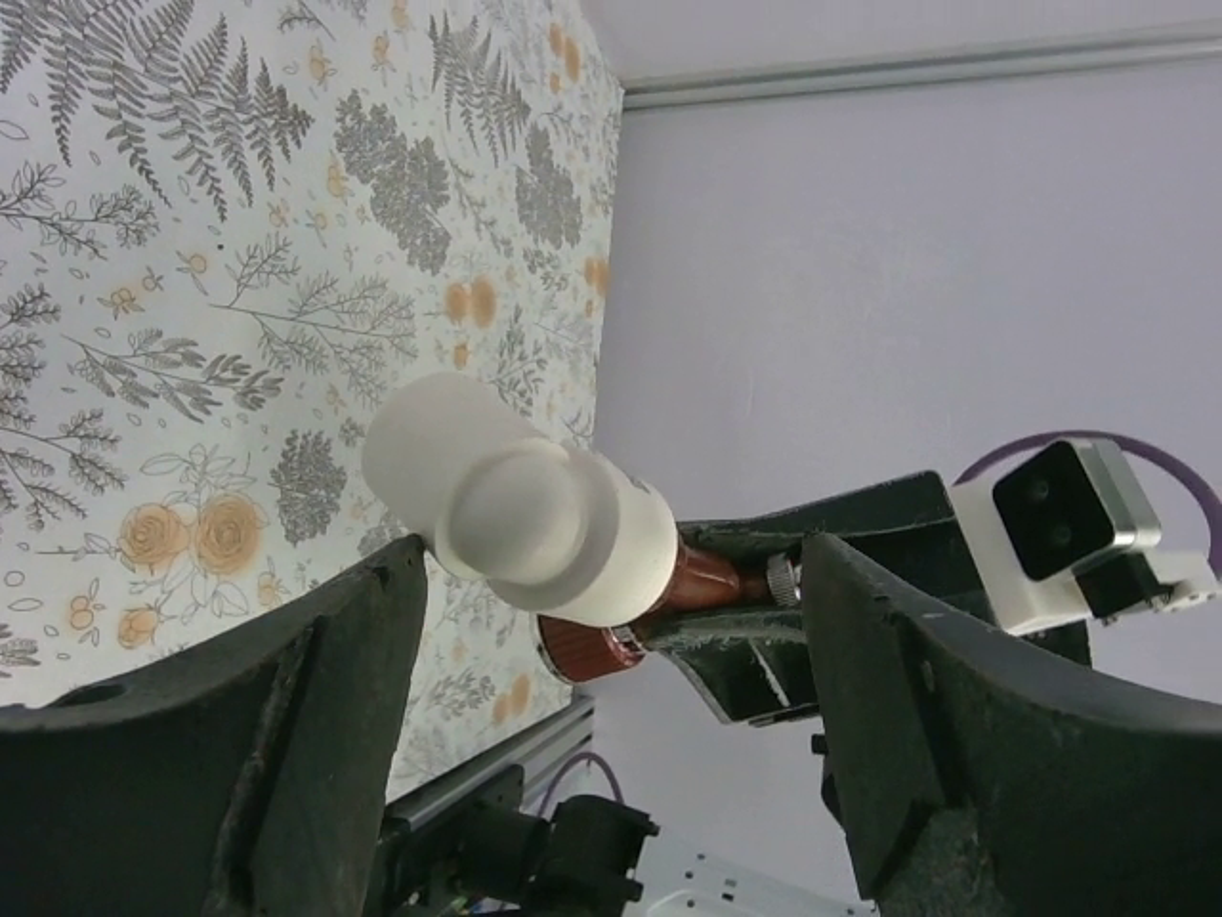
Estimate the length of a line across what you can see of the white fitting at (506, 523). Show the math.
True span: about 3.1 cm
Endpoints: (474, 577), (556, 444)
Span in the image = sqrt((556 - 474)^2 + (577 - 444)^2) = 156 px
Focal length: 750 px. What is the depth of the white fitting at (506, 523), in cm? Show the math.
Distance from the camera = focal length * true span / span in the image = 750 * 3.1 / 156 = 14.9 cm
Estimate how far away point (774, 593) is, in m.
0.245
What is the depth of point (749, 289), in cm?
86.0
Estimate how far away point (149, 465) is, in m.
0.319
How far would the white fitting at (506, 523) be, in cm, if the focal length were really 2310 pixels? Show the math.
Distance from the camera = focal length * true span / span in the image = 2310 * 3.1 / 156 = 45.9 cm
